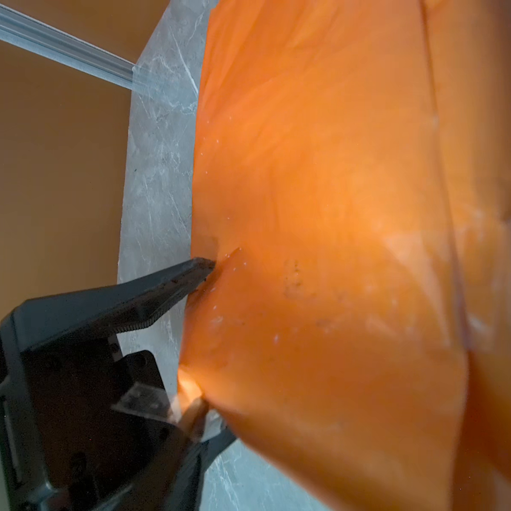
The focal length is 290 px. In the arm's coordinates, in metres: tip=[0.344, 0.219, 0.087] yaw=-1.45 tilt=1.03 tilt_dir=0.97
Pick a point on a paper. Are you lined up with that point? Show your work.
Paper: pixel (333, 220)
Spot straight below the gripper: (269, 413)
Error right in the image ≈ 0.036 m
Error up in the image ≈ 0.053 m
Image right, in the arm's axes = (cos(yaw), sin(yaw)) = (cos(-1.45), sin(-1.45)) = (0.121, -0.993)
Image up, in the arm's axes = (-sin(yaw), cos(yaw)) = (0.993, 0.121)
Move = error right × image right + error up × image up = 0.036 × (0.121, -0.993) + 0.053 × (0.993, 0.121) = (0.057, -0.029) m
Goal = tip + move = (0.344, 0.219) + (0.057, -0.029) = (0.401, 0.190) m
Length of the move = √(0.057² + (-0.029)²) = 0.064 m
Lined up (within 0.02 m)? 0.064 ≥ 0.02, so no
